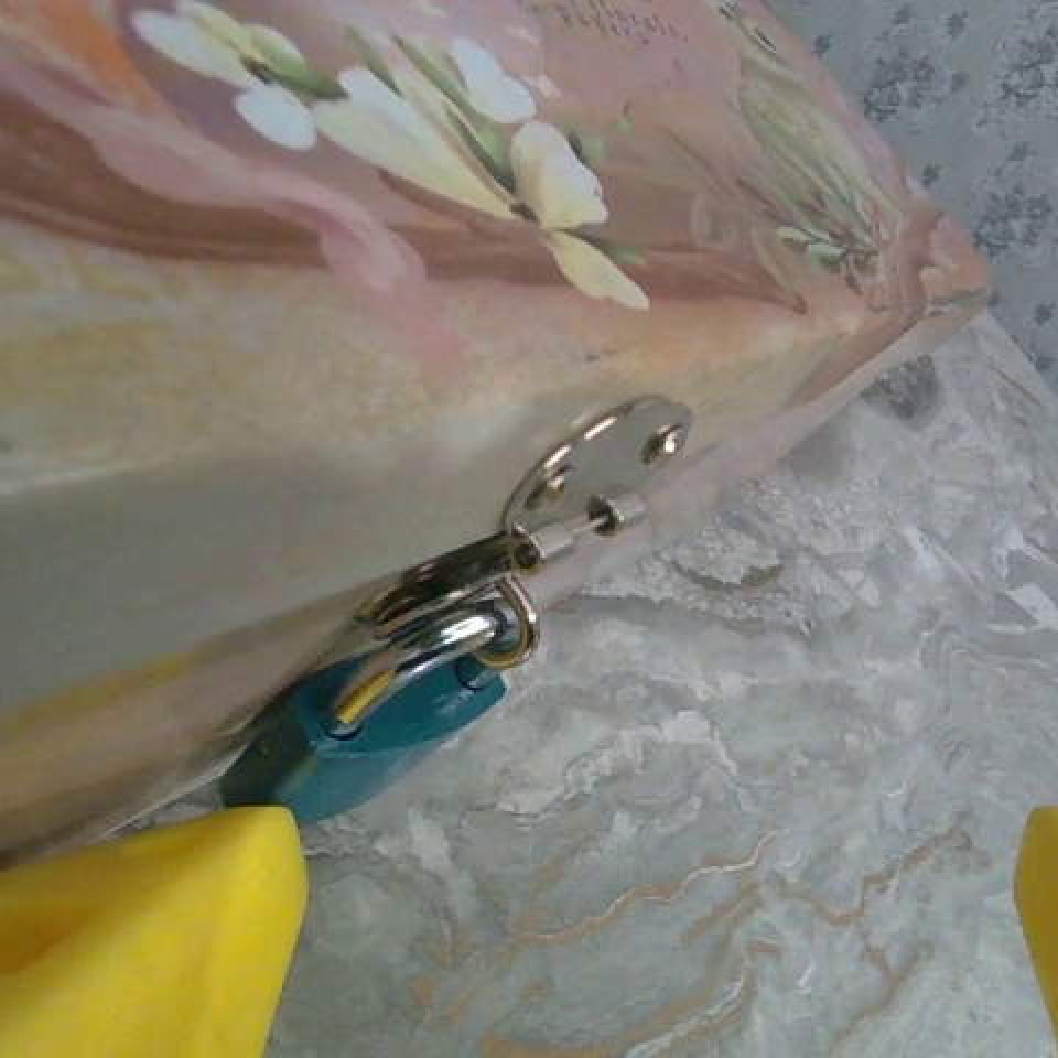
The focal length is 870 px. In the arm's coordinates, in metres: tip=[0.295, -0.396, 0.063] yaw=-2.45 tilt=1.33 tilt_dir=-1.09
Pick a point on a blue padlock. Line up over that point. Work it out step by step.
Blue padlock: pixel (309, 770)
Spot straight below the gripper: (435, 963)
Error right in the image ≈ -0.032 m
Error up in the image ≈ 0.007 m
Image right, in the arm's axes = (cos(yaw), sin(yaw)) = (cos(-2.45), sin(-2.45)) = (-0.770, -0.638)
Image up, in the arm's axes = (-sin(yaw), cos(yaw)) = (0.638, -0.770)
Move = error right × image right + error up × image up = -0.032 × (-0.770, -0.638) + 0.007 × (0.638, -0.770) = (0.029, 0.015) m
New position = tip + move = (0.295, -0.396) + (0.029, 0.015) = (0.324, -0.381) m
Length of the move = √(0.029² + 0.015²) = 0.033 m
Already lined up (within 0.02 m)? 0.033 ≥ 0.02, so no
